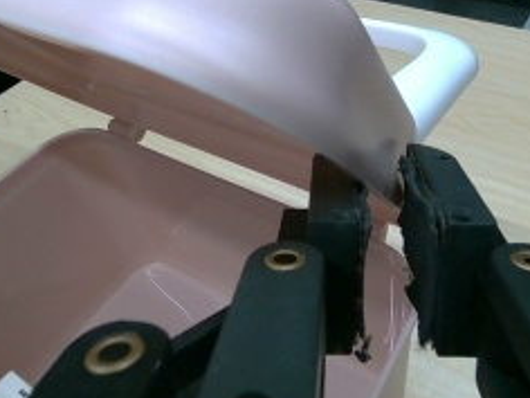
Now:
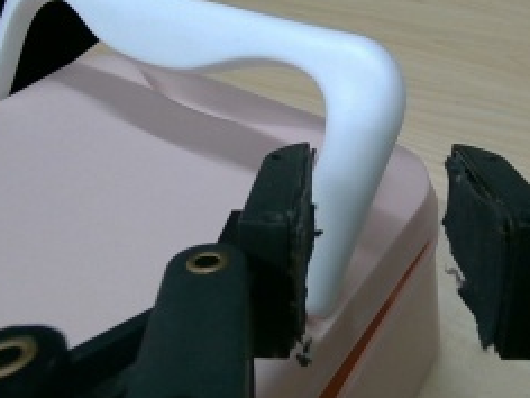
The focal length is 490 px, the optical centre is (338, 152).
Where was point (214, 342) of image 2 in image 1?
on the gripper
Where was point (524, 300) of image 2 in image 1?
on the gripper
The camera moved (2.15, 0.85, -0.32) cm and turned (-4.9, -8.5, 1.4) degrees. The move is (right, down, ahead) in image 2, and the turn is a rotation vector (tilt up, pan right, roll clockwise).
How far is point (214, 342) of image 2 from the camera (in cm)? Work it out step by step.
In image 1: it moves with the camera, so can't triangulate
Depth by eye ≈ 5.6 cm
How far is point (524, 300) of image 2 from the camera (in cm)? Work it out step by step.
In image 1: it moves with the camera, so can't triangulate
Depth by eye ≈ 7.6 cm
